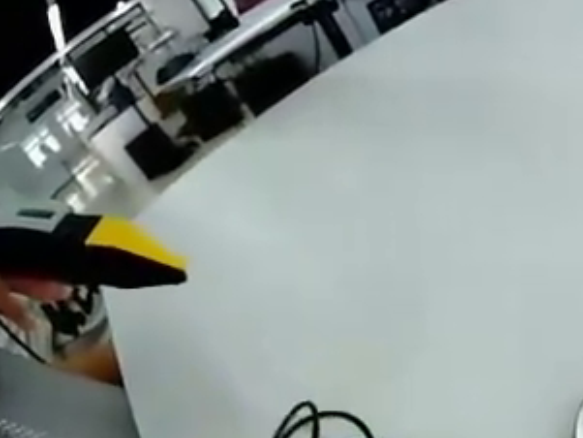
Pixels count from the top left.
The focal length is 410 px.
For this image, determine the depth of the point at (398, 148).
Around 29.0 centimetres.
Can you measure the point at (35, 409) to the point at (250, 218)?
Around 20.8 centimetres.
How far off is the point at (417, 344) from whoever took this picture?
Close to 15.4 centimetres.
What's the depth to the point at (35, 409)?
The camera is 18.5 centimetres from the point at (35, 409).
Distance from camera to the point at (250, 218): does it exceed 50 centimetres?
no
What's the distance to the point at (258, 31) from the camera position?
57.3 centimetres or so.
